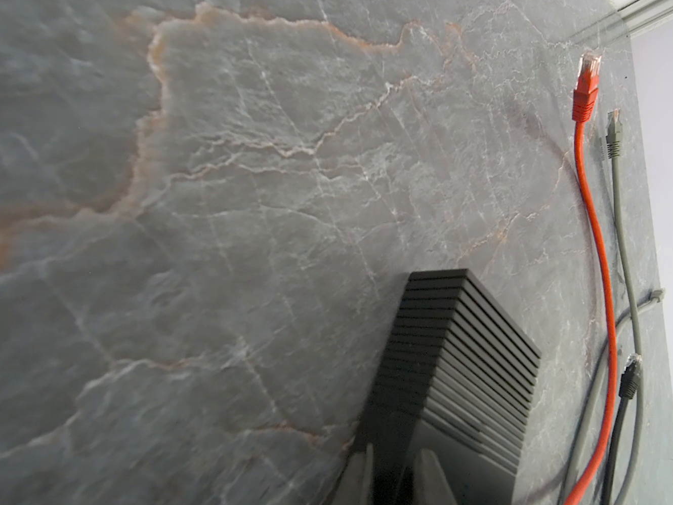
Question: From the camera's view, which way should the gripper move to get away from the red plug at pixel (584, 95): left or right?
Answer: left

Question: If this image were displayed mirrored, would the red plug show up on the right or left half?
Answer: left

